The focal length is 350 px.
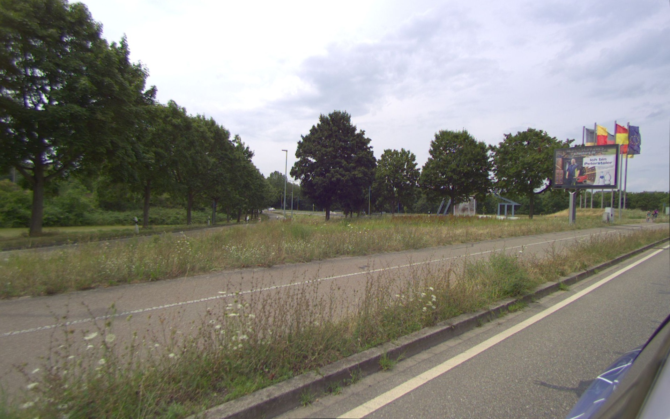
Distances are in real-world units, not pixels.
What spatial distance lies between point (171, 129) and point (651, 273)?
28.9m

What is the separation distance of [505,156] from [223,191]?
4344 cm

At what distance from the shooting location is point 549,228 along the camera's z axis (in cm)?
1840

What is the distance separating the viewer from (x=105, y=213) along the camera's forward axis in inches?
2364

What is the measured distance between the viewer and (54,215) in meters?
48.3

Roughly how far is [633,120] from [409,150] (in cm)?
5456

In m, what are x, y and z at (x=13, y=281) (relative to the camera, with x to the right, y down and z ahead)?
(-4.60, 1.07, 5.03)

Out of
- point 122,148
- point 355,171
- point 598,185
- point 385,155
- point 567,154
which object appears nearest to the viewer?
point 122,148

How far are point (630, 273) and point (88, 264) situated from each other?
11485mm

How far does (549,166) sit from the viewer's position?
145 feet

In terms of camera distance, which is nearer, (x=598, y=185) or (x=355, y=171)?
(x=598, y=185)

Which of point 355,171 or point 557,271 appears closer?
point 557,271

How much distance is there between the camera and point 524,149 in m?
48.4

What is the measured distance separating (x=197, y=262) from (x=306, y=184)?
41801 millimetres

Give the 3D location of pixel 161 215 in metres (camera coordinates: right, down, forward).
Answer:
(-32.71, 1.80, 66.85)

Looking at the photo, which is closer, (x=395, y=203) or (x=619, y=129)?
(x=395, y=203)

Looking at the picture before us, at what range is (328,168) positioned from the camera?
44110mm

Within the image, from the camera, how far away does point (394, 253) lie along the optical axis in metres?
9.36

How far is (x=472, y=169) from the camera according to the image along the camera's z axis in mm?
49931

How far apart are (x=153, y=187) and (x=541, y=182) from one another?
46.0m

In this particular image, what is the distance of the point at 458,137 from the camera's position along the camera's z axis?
175ft

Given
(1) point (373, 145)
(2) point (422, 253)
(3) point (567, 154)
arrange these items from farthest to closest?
1. (1) point (373, 145)
2. (3) point (567, 154)
3. (2) point (422, 253)

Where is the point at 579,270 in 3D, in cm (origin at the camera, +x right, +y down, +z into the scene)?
(561, 141, 780)
